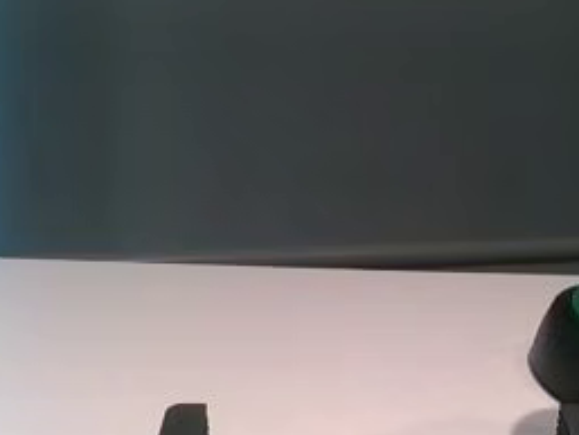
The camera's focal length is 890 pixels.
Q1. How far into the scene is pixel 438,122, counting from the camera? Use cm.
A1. 97.7

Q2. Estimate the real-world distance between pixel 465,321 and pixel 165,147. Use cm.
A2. 54.8

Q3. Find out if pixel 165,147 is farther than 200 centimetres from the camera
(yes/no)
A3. no

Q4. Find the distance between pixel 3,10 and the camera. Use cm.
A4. 83.8

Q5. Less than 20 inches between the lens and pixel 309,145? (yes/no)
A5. no

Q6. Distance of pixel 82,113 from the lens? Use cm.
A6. 89.2

